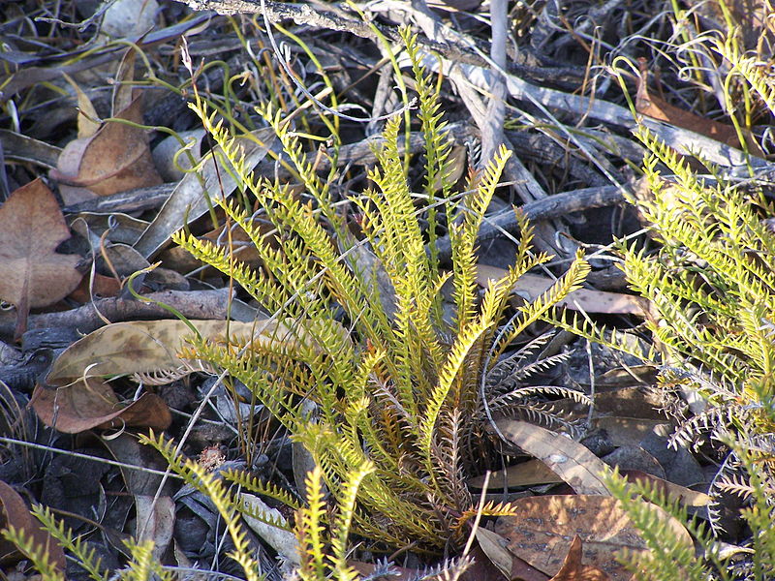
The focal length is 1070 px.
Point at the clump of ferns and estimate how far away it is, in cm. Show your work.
Location: (369, 337)
Edge pixels: (408, 39), (423, 550)
Size in the image = √((423 - 408)² + (550 - 39)²) = 511 px
Physical size ≈ 19.6 cm
Distance = focal length · physical size / size in the image = 1070 · 19.6 / 511 = 41.0 cm
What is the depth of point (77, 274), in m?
0.494
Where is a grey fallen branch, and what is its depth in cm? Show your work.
Location: (541, 213)
Edge pixels: (436, 246), (620, 188)
Size in the image = √((620 - 436)² + (246 - 188)²) = 193 px
Physical size ≈ 9.1 cm
Distance = focal length · physical size / size in the image = 1070 · 9.1 / 193 = 50.5 cm
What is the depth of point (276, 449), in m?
0.448
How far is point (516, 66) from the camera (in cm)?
54.6
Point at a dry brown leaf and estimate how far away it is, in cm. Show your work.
Location: (146, 346)
Edge pixels: (53, 365), (282, 324)
Size in the image = √((282 - 53)² + (365 - 324)²) = 233 px
Physical size ≈ 10.1 cm
Distance = focal length · physical size / size in the image = 1070 · 10.1 / 233 = 46.4 cm
